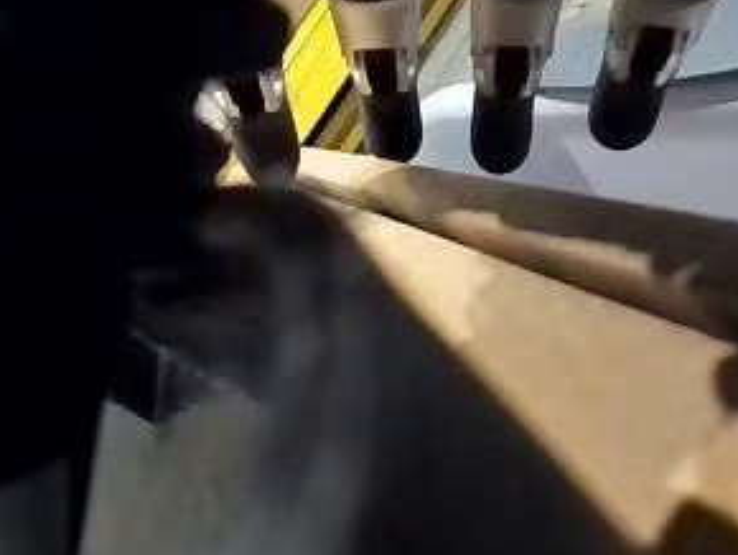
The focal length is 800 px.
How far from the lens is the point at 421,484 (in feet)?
0.44

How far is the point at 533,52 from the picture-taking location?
0.13 metres

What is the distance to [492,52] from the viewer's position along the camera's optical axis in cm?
12.9

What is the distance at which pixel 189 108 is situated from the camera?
0.250ft

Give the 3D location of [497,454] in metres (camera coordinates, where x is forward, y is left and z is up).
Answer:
(0.127, -0.021, -0.029)

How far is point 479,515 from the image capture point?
0.12 metres

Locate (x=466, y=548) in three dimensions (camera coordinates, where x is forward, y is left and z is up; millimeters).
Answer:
(122, -15, -42)

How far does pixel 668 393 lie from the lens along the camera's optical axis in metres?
0.11

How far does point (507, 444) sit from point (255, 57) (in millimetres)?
73

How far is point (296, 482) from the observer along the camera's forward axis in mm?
153

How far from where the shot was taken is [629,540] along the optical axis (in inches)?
4.02

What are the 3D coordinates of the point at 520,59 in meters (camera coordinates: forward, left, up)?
(0.129, -0.025, 0.035)

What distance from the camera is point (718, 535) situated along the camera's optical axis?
0.09 meters
